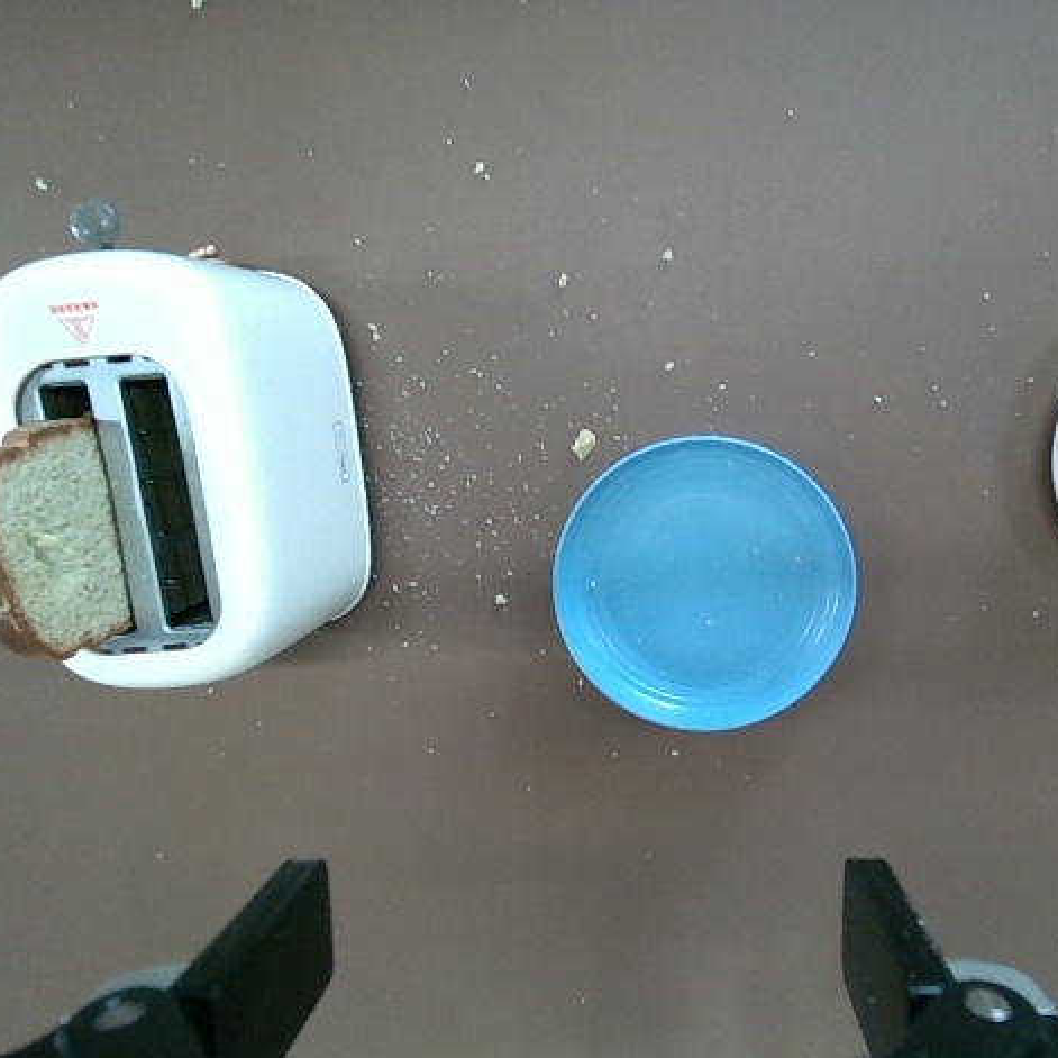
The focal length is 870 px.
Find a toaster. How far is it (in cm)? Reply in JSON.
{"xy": [205, 369], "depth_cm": 42.1}
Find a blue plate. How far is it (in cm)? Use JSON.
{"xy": [706, 567], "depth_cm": 58.6}
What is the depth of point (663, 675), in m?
0.601
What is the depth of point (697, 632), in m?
0.595
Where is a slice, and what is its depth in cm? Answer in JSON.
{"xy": [32, 515], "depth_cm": 38.9}
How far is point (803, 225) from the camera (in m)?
0.546
